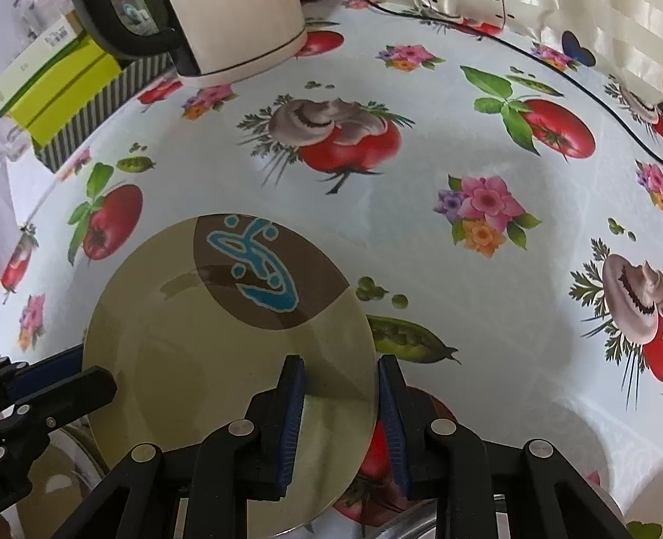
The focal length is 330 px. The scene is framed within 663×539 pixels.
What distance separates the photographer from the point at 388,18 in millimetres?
286

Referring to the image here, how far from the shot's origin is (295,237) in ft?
0.440

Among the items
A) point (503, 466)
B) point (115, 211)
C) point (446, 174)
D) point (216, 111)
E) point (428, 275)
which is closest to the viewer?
point (503, 466)

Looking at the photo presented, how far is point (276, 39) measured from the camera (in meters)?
0.242

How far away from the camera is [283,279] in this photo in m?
0.135

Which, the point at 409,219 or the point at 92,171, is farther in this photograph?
the point at 92,171

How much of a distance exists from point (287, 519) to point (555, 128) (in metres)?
0.292

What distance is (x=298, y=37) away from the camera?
26.0cm

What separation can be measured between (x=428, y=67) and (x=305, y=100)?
0.111m

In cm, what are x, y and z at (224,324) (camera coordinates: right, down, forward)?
(-4.8, 2.4, 13.9)

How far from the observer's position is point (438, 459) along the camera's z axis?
0.067 metres

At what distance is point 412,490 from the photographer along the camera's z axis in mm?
62

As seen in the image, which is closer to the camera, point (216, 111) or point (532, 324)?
point (532, 324)

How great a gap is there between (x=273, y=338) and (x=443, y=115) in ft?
0.607

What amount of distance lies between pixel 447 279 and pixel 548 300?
5.7 centimetres

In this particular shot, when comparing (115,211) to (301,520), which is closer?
(301,520)

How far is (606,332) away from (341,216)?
16.2 centimetres

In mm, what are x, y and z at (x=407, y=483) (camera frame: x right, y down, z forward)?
(18, 50, 63)

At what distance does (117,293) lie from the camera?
0.465 feet

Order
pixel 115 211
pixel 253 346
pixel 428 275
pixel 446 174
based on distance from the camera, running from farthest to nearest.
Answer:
pixel 115 211, pixel 446 174, pixel 428 275, pixel 253 346

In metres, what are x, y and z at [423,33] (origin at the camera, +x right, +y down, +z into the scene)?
(0.093, -0.244, 0.262)

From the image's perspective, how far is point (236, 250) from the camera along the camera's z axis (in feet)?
0.462

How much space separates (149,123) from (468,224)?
0.290 metres
